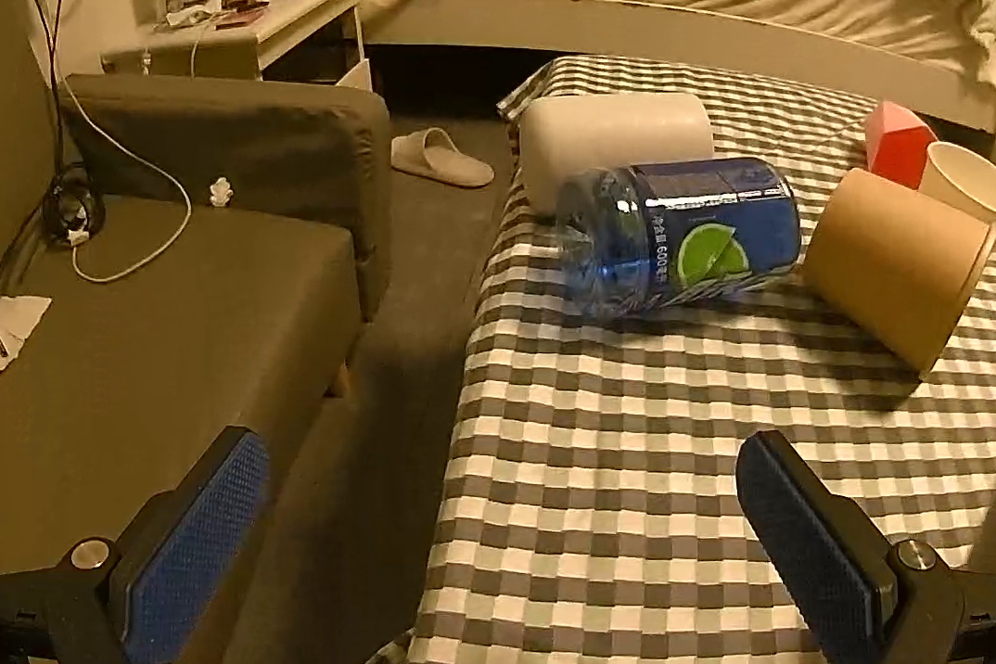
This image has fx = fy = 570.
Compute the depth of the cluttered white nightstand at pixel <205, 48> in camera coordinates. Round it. Roughly 31 in.
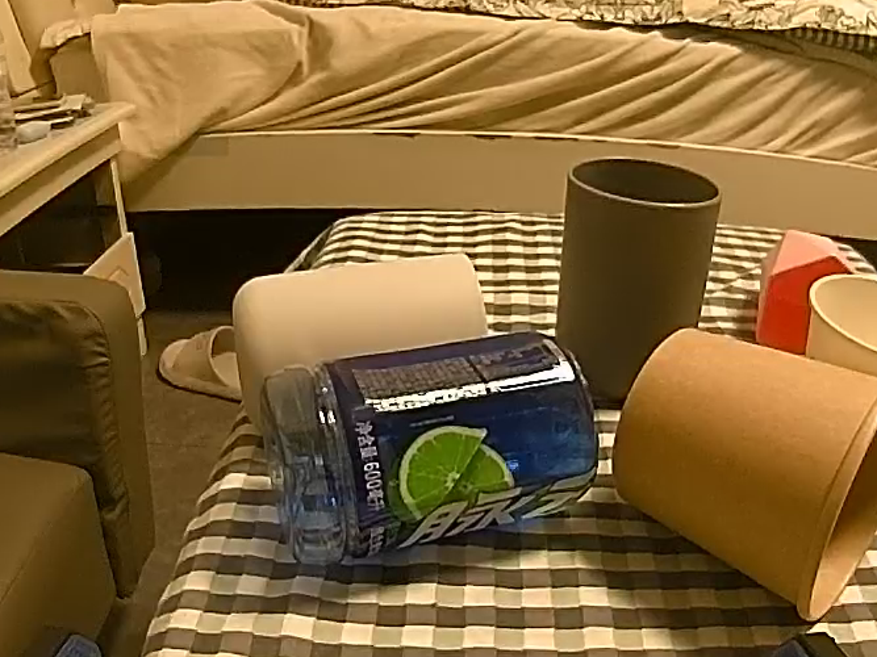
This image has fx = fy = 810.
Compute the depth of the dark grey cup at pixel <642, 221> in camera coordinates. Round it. Roughly 13 in.
